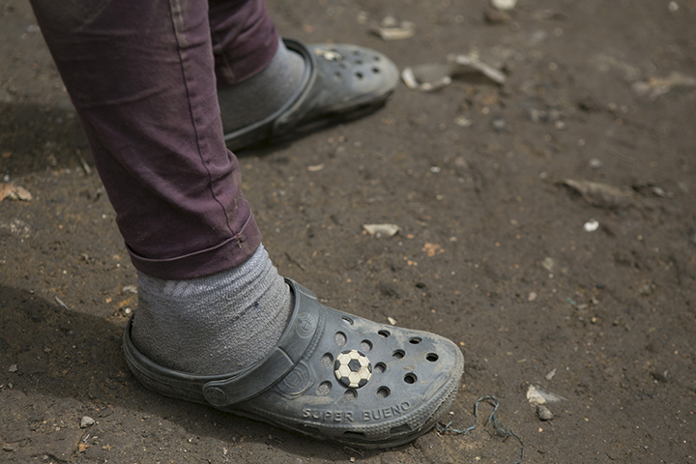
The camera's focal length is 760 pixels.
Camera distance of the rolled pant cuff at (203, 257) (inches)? I'd estimate 19.3 in.
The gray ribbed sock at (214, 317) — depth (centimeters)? The gray ribbed sock at (214, 317) sits about 52.0 cm away.
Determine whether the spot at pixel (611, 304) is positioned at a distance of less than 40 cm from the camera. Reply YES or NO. NO
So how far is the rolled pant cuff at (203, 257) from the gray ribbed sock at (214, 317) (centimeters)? 5.1 cm or so.
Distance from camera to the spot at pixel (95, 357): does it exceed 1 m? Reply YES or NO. NO
